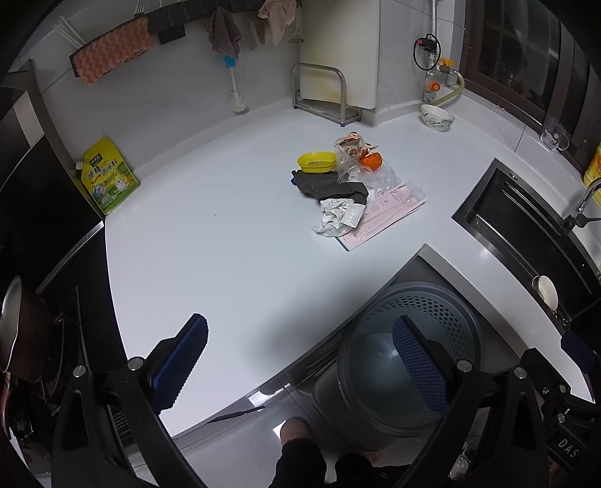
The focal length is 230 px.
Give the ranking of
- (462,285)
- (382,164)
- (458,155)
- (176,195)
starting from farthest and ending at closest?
(458,155) > (176,195) > (382,164) > (462,285)

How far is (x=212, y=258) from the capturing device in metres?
0.340

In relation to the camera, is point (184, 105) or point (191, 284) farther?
point (184, 105)

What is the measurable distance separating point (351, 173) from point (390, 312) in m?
0.283

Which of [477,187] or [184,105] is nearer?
[477,187]

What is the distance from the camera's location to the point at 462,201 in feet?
1.262

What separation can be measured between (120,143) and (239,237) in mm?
431

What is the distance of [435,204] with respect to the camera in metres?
0.381

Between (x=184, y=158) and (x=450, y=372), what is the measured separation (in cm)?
66.4

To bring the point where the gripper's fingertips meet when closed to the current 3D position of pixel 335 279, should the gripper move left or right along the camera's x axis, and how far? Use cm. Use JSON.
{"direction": "right", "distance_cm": 4.7}

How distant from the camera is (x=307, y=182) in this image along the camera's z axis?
383 millimetres

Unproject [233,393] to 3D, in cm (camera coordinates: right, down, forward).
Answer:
(-8.1, 16.9, 23.0)

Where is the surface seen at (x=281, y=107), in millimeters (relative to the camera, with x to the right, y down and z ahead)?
(-61, -466, 632)

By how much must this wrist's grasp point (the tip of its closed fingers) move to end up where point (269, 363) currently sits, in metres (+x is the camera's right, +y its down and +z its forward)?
(-0.038, 0.098, 0.121)

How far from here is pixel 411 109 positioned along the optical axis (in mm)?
619

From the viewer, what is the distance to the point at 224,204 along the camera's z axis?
1.333ft

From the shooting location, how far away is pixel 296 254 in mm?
336

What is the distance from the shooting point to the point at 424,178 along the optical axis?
42.5cm

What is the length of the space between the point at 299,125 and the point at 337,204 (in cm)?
38.5

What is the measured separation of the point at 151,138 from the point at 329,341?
2.009 ft

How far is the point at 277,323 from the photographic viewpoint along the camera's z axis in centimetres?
27.9

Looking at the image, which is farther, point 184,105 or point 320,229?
point 184,105

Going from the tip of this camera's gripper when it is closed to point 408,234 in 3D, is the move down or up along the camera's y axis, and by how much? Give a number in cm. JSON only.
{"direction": "up", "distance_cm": 6.3}

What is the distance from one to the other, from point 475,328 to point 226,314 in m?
0.412

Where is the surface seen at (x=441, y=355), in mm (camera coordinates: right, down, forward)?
(57, 42, 74)

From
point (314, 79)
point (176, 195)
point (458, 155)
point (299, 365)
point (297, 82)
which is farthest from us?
point (297, 82)

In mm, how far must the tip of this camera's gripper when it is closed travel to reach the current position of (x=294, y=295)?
171
